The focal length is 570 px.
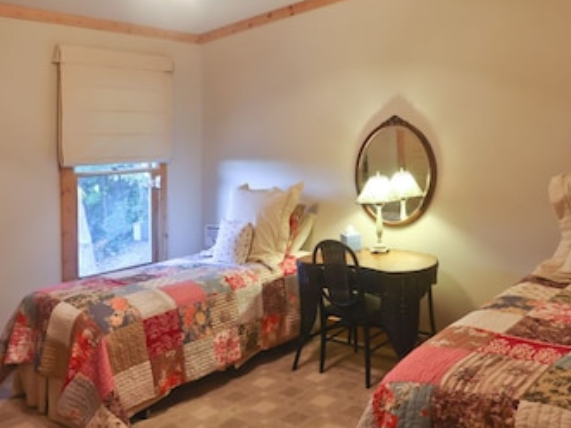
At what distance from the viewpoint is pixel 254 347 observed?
371 centimetres

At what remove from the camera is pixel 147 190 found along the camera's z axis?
191 inches

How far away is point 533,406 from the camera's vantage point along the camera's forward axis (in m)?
1.49

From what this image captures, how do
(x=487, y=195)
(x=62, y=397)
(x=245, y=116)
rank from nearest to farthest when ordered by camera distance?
(x=62, y=397) → (x=487, y=195) → (x=245, y=116)

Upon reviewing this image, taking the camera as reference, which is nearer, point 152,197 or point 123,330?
point 123,330

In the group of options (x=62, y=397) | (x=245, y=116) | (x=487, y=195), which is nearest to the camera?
(x=62, y=397)

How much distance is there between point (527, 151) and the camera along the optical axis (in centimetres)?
322

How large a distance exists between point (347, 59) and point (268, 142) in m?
0.98

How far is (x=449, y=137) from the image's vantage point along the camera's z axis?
3.56m

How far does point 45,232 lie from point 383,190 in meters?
2.43

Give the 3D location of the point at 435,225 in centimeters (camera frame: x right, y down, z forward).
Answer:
(97, 7, 367)

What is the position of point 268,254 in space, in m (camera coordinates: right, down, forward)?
(-0.12, 0.28, 4.01)

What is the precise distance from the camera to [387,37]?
12.5ft

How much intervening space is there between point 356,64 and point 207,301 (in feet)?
6.33

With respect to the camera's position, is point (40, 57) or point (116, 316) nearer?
point (116, 316)

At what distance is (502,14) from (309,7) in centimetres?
149

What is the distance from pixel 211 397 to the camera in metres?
3.32

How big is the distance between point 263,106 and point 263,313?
177cm

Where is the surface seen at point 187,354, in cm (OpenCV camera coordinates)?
(-56, 80, 327)

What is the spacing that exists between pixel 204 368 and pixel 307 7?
268 centimetres

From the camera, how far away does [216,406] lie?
10.5ft

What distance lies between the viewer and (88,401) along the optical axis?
9.24 ft

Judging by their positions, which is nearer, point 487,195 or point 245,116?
point 487,195
